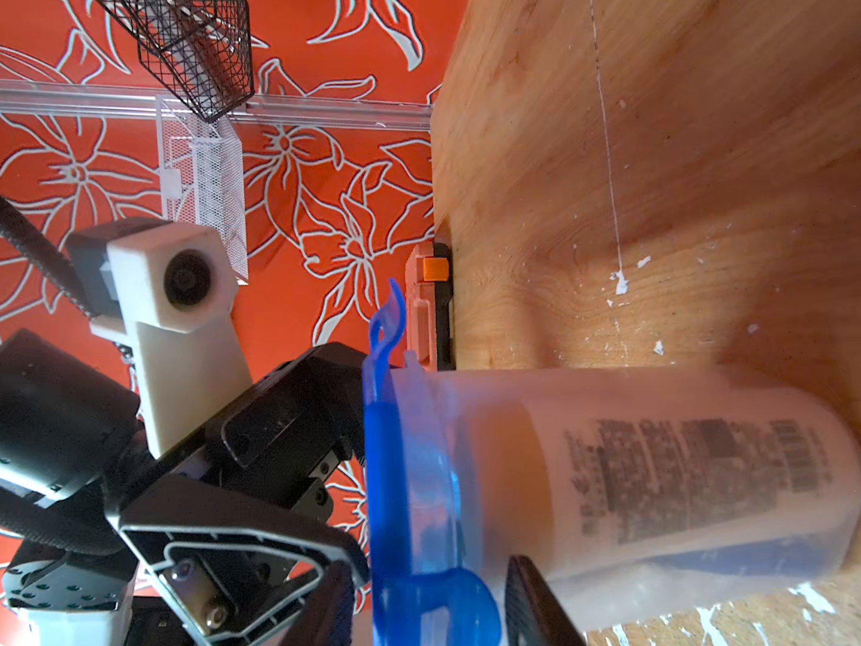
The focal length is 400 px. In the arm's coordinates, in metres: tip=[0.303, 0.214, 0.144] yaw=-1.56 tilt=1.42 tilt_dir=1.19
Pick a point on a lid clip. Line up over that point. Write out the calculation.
Lid clip: pixel (429, 627)
Where the gripper would land: (632, 560)
Gap right in the picture ≈ 0.007 m (measured parallel to the ground, though from here the point appears left of the landing spot)
Gap up in the picture ≈ -0.006 m
Picture right, in the arm's axes = (cos(yaw), sin(yaw)) = (cos(-1.56), sin(-1.56)) = (0.011, -1.000)
Picture up, in the arm's axes = (-sin(yaw), cos(yaw)) = (1.000, 0.011)
Move = gap right × picture right + gap up × picture up = 0.007 × (0.011, -1.000) + (-0.006) × (1.000, 0.011) = (-0.006, -0.007) m
Goal = tip + move = (0.303, 0.214) + (-0.006, -0.007) = (0.297, 0.207) m
Length of the move = √((-0.006)² + (-0.007)²) = 0.009 m
Lined up to begin with (within 0.02 m)? 0.009 < 0.02, so yes
